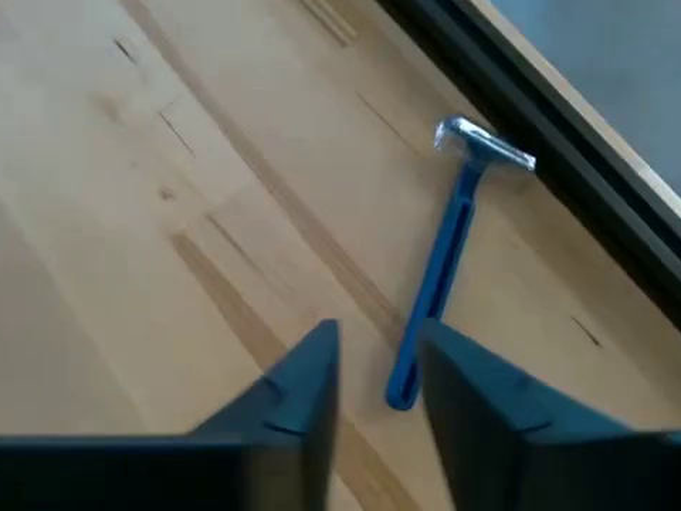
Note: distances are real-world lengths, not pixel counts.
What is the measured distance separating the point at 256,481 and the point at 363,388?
0.462ft

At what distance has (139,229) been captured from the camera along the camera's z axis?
182 millimetres

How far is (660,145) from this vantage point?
1.18 meters

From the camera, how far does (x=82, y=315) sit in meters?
0.17

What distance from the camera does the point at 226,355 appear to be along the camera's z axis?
0.17m

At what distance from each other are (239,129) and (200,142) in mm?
17

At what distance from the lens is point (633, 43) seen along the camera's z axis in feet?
4.08

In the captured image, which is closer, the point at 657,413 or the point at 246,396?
the point at 246,396

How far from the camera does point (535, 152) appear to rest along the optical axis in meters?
0.19

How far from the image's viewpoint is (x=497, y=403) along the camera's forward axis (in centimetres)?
6.5

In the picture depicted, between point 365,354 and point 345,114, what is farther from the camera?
point 345,114

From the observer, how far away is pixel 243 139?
193 millimetres

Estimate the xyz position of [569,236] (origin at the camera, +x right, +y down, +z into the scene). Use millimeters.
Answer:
(95, -8, 189)

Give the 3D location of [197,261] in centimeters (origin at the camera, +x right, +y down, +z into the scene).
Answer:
(-5.6, 0.2, 18.1)

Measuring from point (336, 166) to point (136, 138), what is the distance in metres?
0.09

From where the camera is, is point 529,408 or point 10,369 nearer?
point 529,408

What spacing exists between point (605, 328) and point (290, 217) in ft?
0.44
